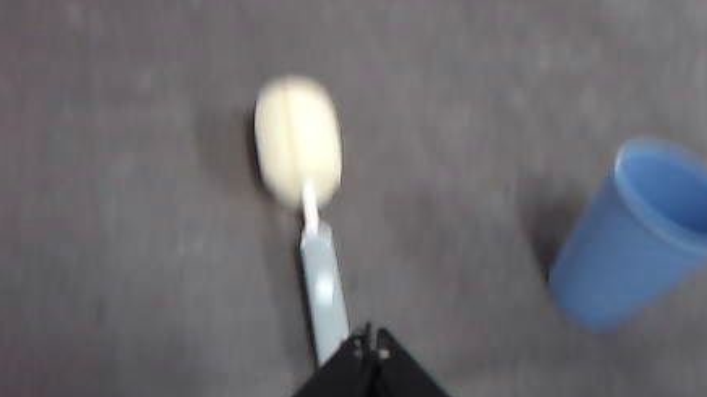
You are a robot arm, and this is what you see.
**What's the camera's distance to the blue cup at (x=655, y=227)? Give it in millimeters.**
Approximately 405 mm.

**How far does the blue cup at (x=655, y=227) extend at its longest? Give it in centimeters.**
Approximately 12.3 cm.

